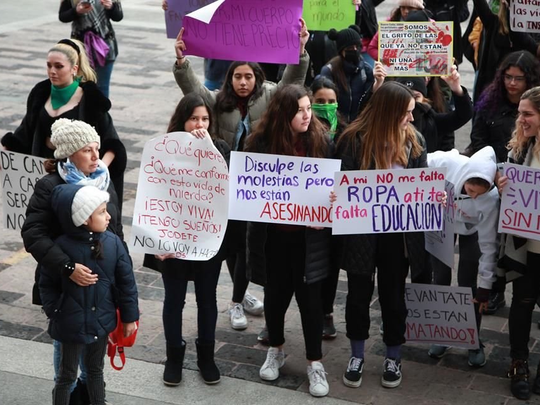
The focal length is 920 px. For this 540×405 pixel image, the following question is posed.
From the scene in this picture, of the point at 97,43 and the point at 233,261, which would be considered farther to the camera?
the point at 97,43

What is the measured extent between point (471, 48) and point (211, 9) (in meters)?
3.93

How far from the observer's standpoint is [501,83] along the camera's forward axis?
19.1ft

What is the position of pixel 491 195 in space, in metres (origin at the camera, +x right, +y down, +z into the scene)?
(1.26, -0.04, 5.20)

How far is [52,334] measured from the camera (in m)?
4.41

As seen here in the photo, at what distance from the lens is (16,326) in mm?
5882

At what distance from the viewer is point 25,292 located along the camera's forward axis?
253 inches

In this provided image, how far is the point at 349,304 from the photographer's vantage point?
5185 mm

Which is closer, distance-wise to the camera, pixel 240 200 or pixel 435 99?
pixel 240 200

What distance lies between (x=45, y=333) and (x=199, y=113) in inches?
72.5

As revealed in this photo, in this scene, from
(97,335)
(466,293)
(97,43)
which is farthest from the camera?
(97,43)

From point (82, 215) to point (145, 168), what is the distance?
91cm

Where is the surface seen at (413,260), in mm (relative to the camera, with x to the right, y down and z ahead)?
(797, 323, 5112)

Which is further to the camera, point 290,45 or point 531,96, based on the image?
point 290,45

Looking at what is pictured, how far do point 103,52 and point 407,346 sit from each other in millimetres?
5012

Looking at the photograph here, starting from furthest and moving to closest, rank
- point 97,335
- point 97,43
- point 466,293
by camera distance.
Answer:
point 97,43, point 466,293, point 97,335

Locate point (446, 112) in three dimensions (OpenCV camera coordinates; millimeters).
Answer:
(1170, -593, 6074)

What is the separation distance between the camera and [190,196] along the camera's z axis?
16.7 ft

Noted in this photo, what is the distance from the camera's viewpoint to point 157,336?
5.79 meters

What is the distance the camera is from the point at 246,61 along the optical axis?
5857mm

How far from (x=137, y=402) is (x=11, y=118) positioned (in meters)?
6.63

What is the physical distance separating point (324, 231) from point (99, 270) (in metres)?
1.32

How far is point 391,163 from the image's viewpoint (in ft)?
16.5
